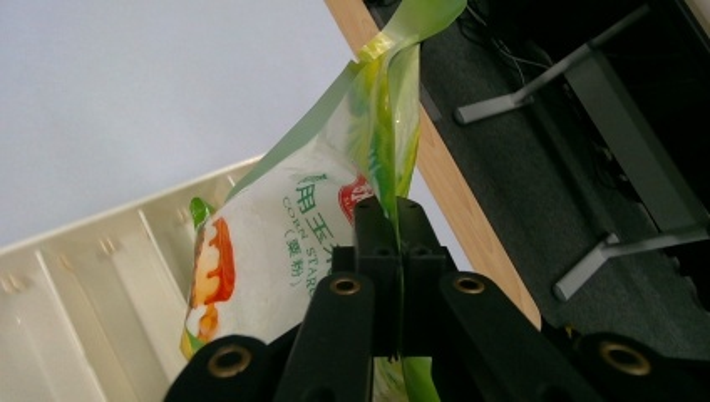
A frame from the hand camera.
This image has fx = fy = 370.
**Question:** What distance is pixel (x=535, y=211) from the camera at? Answer in cm. Answer in a sentence.
**Answer:** The camera is separated from pixel (x=535, y=211) by 153 cm.

**Question:** Pixel (x=568, y=312) from pixel (x=511, y=111), distance? Answer in cm. Answer in a sentence.
**Answer:** Taking depth into account, pixel (x=568, y=312) and pixel (x=511, y=111) are 89 cm apart.

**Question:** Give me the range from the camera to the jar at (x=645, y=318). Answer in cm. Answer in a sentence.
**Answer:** The camera can't see the jar from here.

**Question:** How far back from pixel (x=407, y=340) is the tray at (x=102, y=277) along the optical axis? Answer in cm. Answer in a sentence.
**Answer:** With pixel (x=407, y=340) set to zero depth, the tray at (x=102, y=277) sits at 16 cm.

